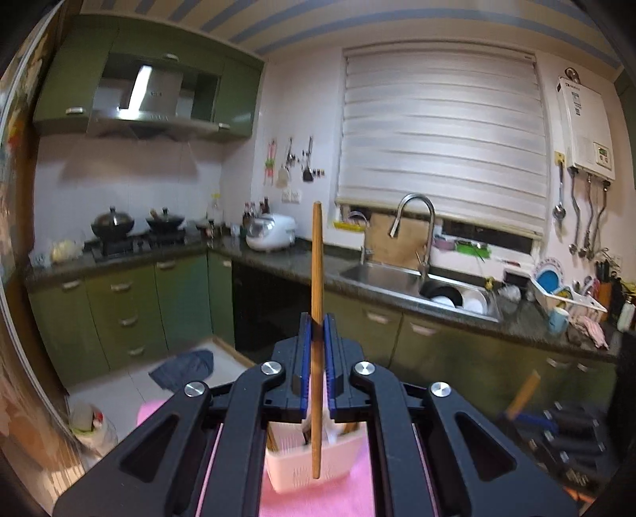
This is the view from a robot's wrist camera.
depth separation the surface at (331, 462) to the surface at (122, 350) (m): 0.83
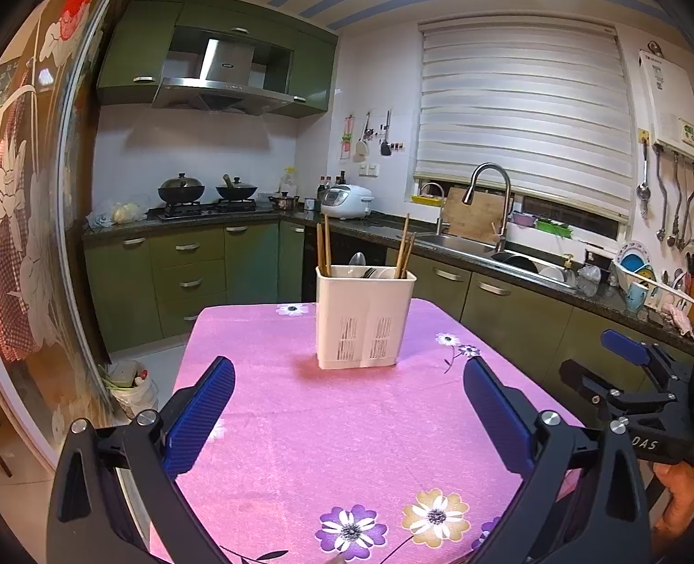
depth separation the surface at (562, 392) to the surface at (267, 146) (m): 1.35
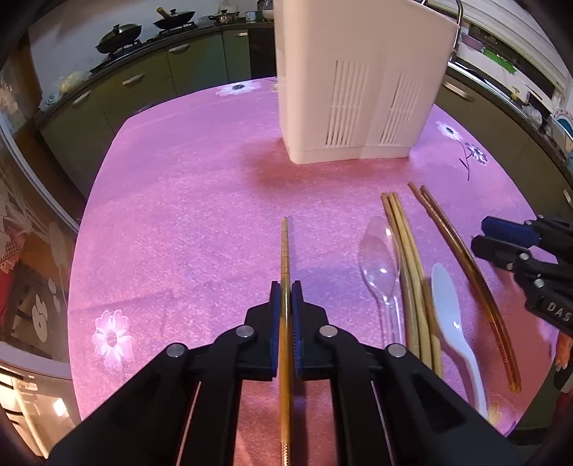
depth separation the surface at (227, 265) to the surface at (312, 199) (m): 0.03
